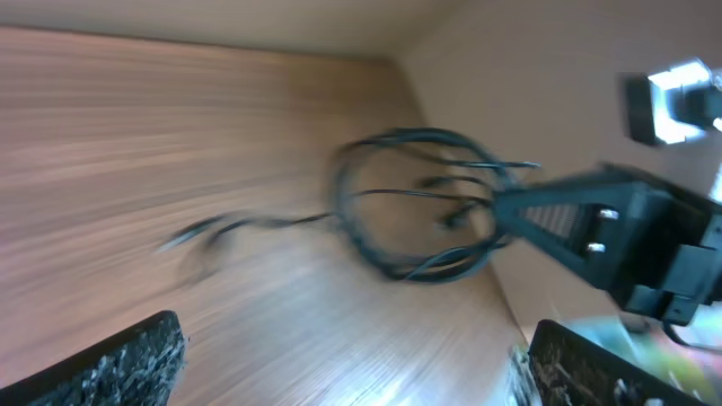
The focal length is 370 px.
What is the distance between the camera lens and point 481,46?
85.3 centimetres

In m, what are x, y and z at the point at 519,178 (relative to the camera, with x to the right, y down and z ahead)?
(0.376, -0.060, 0.870)

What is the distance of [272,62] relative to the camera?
64.8cm

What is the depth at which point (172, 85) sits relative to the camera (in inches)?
19.70

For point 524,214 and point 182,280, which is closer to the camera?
point 524,214

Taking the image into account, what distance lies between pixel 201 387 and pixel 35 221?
0.788ft

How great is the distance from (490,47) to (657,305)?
2.565 ft

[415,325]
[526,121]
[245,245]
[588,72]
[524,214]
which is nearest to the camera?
[524,214]

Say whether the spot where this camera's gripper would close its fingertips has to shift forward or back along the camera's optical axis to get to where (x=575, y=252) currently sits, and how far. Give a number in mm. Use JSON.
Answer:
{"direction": "forward", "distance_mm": 121}

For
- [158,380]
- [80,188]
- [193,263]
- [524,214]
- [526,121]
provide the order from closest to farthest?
1. [158,380]
2. [524,214]
3. [80,188]
4. [193,263]
5. [526,121]

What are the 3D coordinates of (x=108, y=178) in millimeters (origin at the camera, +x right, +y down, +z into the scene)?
(-286, -29, 410)

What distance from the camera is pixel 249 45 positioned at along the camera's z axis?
624mm

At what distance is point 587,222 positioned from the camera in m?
0.211

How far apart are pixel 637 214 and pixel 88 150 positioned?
505mm

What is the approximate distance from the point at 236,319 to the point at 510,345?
0.711 m

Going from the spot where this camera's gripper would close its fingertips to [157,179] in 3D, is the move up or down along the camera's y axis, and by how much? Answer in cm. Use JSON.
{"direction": "up", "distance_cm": 6.3}

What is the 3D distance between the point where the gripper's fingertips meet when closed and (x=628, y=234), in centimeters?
18.1

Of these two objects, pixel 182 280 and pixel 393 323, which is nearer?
pixel 182 280

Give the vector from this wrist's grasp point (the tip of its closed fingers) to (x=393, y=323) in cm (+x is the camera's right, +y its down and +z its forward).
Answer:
(5.6, 17.7, 55.0)

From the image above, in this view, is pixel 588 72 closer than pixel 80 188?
No

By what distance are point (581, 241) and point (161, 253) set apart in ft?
1.380

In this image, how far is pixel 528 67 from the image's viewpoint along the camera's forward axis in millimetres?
804

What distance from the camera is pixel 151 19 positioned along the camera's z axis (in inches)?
18.90

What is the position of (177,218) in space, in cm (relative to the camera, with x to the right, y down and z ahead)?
(-22.7, 1.8, 44.9)

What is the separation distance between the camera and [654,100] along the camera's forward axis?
202mm

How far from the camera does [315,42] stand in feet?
2.308

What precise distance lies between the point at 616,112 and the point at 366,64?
21.14 inches
